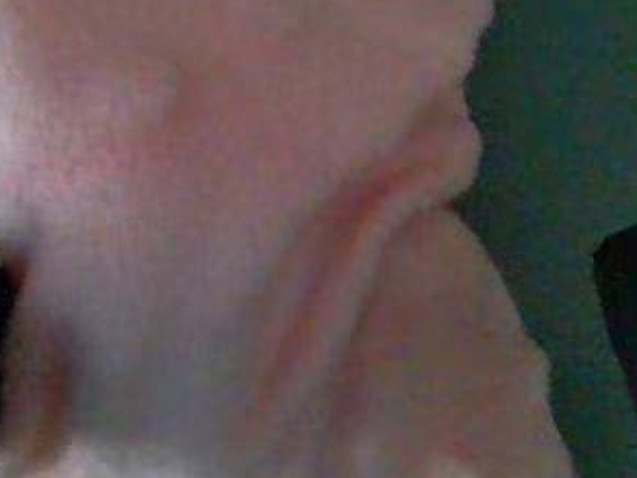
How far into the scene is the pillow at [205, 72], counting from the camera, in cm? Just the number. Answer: 8.8
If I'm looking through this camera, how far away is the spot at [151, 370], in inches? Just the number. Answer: 3.4
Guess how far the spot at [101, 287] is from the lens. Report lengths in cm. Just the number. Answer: 8.3
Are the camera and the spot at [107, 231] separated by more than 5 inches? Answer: no
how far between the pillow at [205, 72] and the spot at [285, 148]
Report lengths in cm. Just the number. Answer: 1.1
